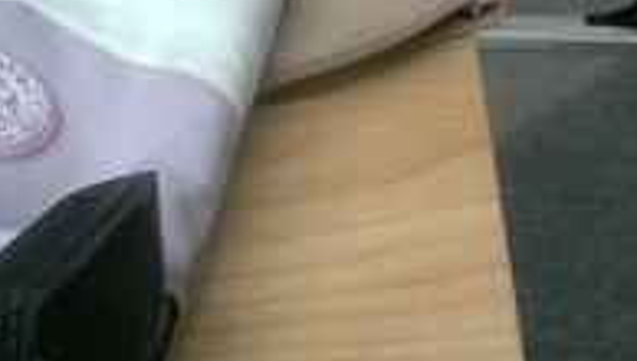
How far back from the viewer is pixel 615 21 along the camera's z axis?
1.24 meters

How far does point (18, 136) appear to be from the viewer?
5.58 inches

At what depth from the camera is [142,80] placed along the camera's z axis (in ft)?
0.54

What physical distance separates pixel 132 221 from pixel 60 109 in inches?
3.04

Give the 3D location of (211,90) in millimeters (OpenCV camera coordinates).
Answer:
(-23, -20, 161)

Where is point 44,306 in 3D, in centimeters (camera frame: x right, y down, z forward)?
(-2.5, 1.2, 6.7)

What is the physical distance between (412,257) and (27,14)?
103mm

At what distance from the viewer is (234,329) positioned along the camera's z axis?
14.8 centimetres

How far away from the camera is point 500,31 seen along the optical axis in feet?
4.12

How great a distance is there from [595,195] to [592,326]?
0.736ft

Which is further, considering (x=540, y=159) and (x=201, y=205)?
(x=540, y=159)

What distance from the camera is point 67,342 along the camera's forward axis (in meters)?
0.07

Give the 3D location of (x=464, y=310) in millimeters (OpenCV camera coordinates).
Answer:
(30, 27, 146)

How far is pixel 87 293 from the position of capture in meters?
0.07

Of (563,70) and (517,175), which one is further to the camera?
(563,70)

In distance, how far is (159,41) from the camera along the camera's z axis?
0.17 meters

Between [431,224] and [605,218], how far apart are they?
0.87m

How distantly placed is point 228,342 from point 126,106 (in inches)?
2.20

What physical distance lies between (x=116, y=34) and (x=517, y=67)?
3.661 feet

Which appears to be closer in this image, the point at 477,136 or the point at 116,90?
the point at 116,90

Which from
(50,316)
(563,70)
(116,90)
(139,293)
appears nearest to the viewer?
(50,316)

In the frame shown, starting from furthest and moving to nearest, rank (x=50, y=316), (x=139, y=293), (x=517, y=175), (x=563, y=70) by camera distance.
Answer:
(x=563, y=70) > (x=517, y=175) > (x=139, y=293) > (x=50, y=316)

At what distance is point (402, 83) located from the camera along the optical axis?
0.660 feet
